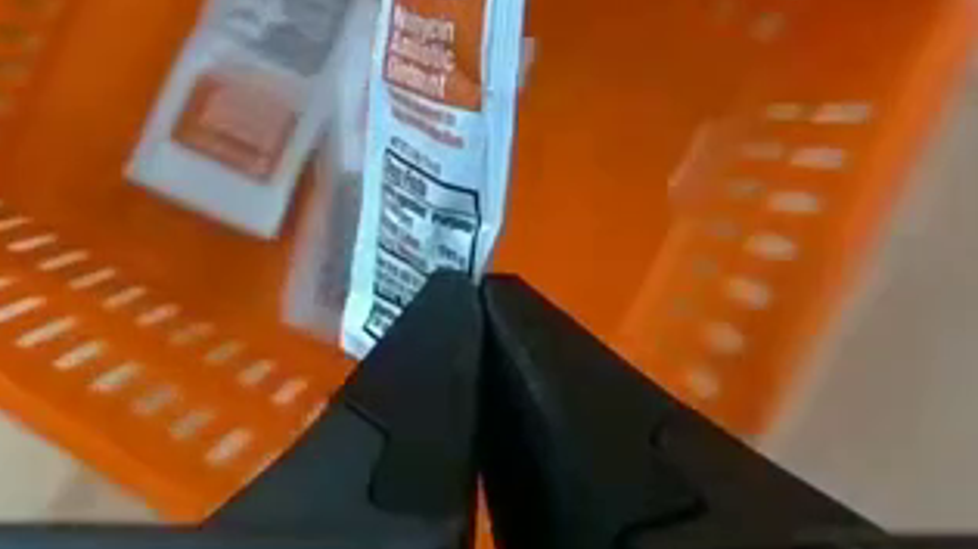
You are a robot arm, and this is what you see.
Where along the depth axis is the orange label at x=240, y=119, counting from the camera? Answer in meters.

Depth: 0.188 meters.

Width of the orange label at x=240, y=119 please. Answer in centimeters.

Approximately 2.1 centimeters.

